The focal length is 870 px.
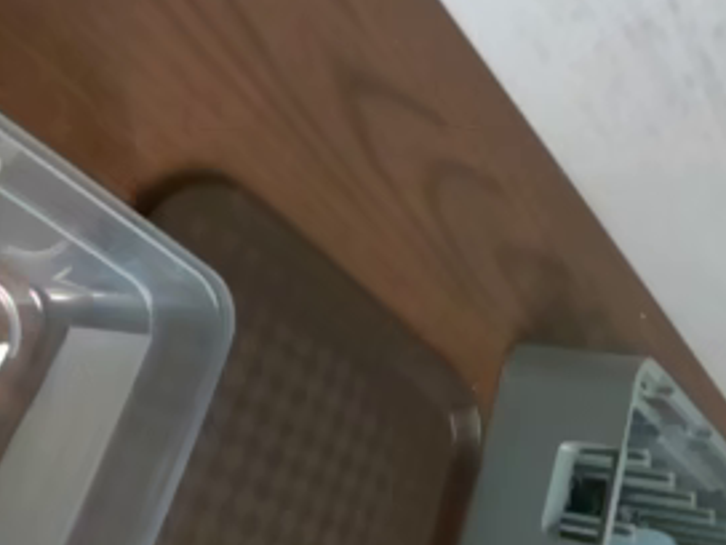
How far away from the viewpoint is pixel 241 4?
43.8 centimetres

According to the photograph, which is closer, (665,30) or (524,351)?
(665,30)

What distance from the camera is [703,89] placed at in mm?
563

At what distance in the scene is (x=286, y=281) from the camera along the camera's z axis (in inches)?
17.62

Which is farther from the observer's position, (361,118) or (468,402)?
(468,402)

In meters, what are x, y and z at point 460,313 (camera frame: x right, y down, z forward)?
(0.066, 0.028, 0.581)

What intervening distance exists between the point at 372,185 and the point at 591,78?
187mm

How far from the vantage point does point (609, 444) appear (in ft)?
1.795

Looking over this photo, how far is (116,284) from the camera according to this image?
0.308 m

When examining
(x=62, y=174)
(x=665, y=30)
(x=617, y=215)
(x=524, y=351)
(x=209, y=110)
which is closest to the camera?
(x=62, y=174)

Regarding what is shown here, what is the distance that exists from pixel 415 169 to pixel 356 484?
0.643 feet

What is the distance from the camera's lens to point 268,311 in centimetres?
44.1

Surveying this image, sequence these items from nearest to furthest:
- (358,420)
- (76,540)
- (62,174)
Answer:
(62,174) → (76,540) → (358,420)

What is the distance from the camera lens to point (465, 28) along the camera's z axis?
586mm

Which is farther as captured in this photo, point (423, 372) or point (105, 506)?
point (423, 372)

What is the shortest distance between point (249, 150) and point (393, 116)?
0.401ft

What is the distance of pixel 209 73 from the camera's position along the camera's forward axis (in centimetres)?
42.0

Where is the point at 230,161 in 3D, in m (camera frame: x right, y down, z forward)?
(-0.064, -0.054, 0.429)

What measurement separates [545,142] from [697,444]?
27.5 centimetres

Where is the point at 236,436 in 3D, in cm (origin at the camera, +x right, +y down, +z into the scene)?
(-6.2, 8.1, 42.5)

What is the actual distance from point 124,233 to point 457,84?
1.158 feet

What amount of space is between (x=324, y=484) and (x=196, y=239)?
6.19 inches

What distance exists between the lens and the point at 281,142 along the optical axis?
45.7cm
